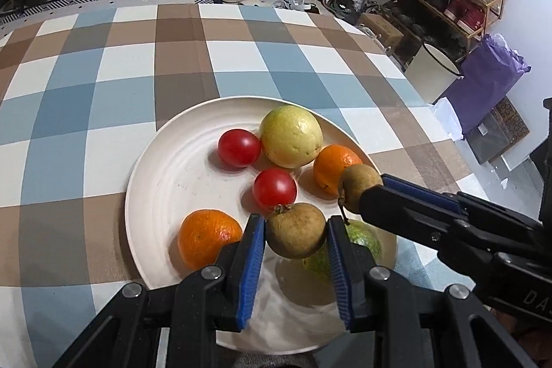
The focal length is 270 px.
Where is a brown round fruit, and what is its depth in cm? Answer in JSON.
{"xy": [294, 232], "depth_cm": 11.2}
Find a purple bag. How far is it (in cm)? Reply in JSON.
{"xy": [491, 68], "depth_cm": 95.6}
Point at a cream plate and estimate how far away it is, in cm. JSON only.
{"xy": [179, 176], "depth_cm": 17.9}
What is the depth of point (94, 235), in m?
0.136
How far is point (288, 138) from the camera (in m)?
0.188
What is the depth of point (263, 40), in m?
0.334
